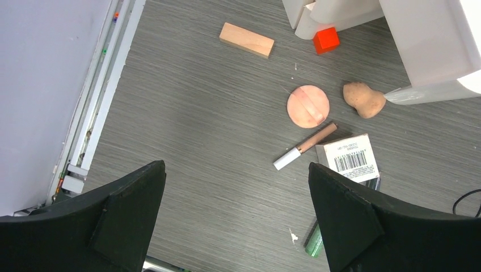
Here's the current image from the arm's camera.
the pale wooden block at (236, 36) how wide ~26 millimeters.
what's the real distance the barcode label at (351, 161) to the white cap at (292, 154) ~75 millimeters.
